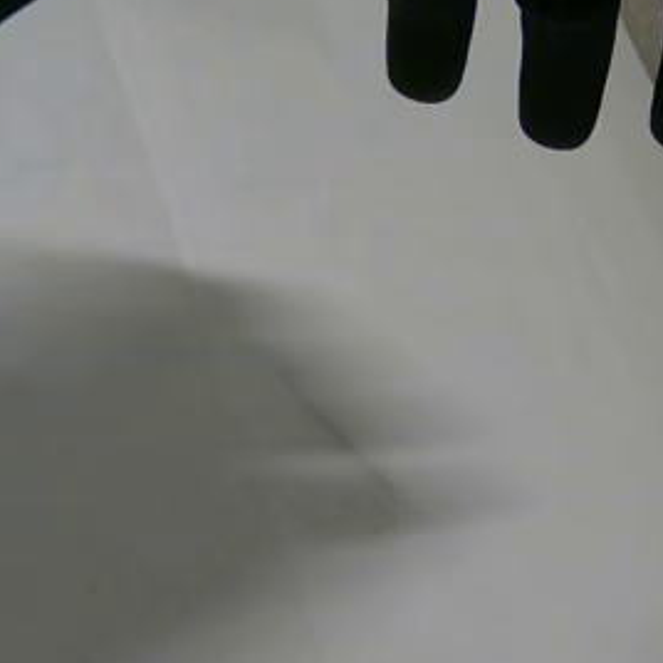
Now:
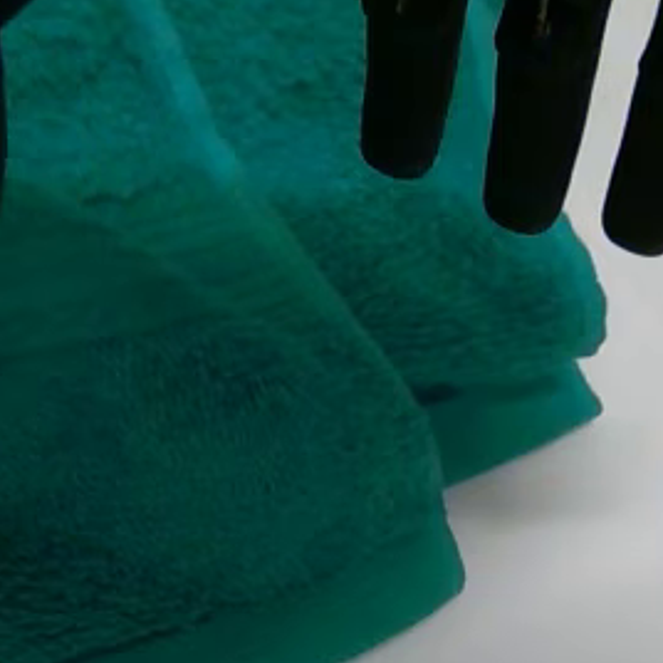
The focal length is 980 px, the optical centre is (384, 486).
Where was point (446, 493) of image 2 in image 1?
moved
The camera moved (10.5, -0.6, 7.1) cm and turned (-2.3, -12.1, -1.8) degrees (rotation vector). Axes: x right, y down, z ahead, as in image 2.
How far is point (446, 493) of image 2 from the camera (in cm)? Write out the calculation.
In image 1: it moved, so can't triangulate
Depth ~ 22.5 cm
